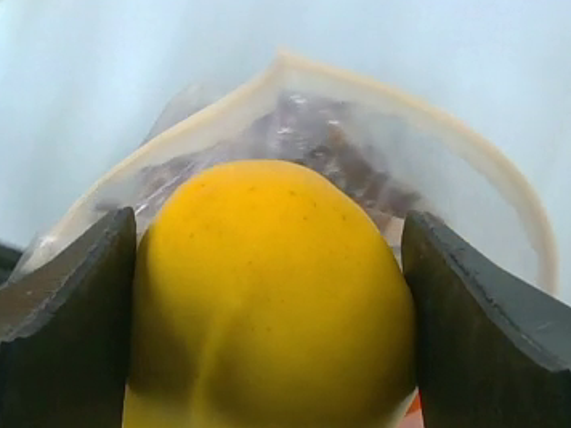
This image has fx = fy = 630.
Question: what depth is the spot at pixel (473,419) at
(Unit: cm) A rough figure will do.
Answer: 9 cm

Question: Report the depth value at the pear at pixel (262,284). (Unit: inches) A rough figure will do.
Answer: 4 in

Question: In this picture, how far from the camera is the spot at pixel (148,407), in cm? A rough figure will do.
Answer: 12 cm

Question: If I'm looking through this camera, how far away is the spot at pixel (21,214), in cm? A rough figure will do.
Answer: 36 cm

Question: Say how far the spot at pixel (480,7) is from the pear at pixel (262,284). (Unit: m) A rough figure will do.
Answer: 0.29 m

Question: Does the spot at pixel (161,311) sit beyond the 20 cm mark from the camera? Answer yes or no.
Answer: no

